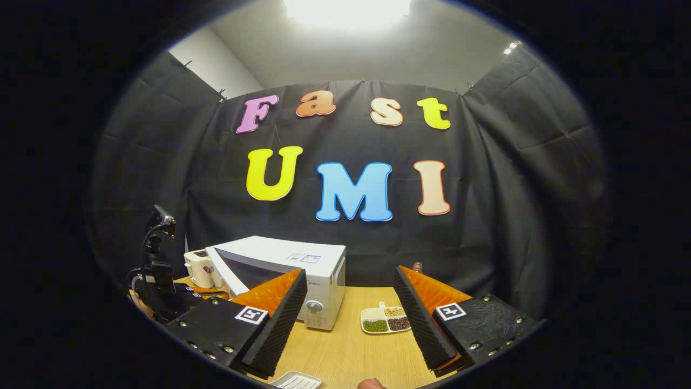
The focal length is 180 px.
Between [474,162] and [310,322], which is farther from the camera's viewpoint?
[474,162]

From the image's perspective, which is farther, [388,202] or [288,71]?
[288,71]

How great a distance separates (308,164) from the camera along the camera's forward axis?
814mm

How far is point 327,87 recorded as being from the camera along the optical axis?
2.924 feet

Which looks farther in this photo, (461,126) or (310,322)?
(461,126)

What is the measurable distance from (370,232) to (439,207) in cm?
35.7

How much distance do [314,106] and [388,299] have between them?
1141mm

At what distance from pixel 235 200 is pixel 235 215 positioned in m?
0.092

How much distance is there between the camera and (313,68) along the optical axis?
168.4 cm

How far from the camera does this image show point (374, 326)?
368 millimetres

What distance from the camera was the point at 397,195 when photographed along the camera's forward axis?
773 mm

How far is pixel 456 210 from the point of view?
0.730 metres

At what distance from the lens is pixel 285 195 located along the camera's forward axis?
79.6cm

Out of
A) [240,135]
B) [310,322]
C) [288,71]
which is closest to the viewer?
[310,322]

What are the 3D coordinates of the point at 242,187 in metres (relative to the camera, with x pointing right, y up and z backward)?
(-0.561, 0.066, -0.806)

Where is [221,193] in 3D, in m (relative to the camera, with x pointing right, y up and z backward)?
(-0.716, 0.029, -0.804)

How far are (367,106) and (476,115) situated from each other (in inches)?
26.42

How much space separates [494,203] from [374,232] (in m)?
0.642

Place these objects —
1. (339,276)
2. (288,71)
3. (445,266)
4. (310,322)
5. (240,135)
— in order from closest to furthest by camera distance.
(310,322), (339,276), (445,266), (240,135), (288,71)

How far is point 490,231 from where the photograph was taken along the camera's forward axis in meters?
0.647

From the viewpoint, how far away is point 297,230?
0.774m

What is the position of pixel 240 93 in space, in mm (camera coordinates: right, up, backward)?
(-1360, 1518, -1511)

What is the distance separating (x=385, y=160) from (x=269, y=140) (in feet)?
2.081
